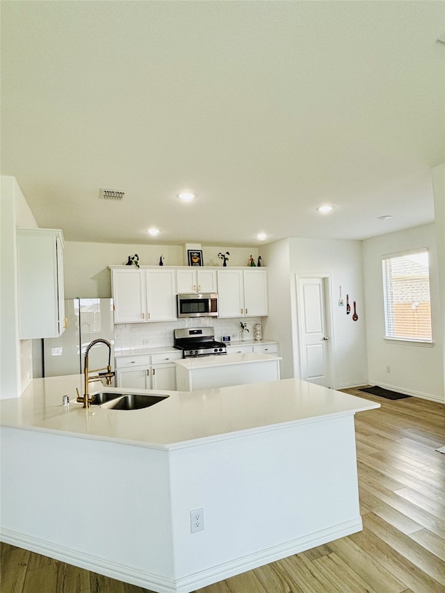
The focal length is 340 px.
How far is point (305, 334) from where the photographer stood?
571cm

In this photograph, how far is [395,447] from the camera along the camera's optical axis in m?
3.48

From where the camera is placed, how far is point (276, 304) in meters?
5.95

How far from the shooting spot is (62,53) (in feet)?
4.64

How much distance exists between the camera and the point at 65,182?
283 cm

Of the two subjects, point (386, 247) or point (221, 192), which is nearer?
point (221, 192)

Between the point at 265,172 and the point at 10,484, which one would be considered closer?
the point at 10,484

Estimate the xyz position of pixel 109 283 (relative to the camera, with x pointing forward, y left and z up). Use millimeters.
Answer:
(5492, 1811, 212)

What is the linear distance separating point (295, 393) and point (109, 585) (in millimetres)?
1596

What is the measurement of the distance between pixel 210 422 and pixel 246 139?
1.77 meters

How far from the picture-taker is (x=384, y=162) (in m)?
2.67

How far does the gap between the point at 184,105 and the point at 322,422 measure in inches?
79.9

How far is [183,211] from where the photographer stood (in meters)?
3.81

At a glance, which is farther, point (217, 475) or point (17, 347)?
point (17, 347)

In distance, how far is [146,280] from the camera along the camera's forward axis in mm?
5359

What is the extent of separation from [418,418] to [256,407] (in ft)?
10.2

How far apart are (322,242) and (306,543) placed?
182 inches

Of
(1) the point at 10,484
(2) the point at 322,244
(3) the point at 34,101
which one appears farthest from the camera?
(2) the point at 322,244

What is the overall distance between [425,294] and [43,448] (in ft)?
16.9

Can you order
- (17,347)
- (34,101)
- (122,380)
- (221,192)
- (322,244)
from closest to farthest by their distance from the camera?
1. (34,101)
2. (17,347)
3. (221,192)
4. (122,380)
5. (322,244)

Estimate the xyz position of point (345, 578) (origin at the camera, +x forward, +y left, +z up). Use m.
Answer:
(1.84, -0.66, -1.52)

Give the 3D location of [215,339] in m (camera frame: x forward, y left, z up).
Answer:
(6.02, 0.13, -0.76)

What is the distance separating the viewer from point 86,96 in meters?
1.70
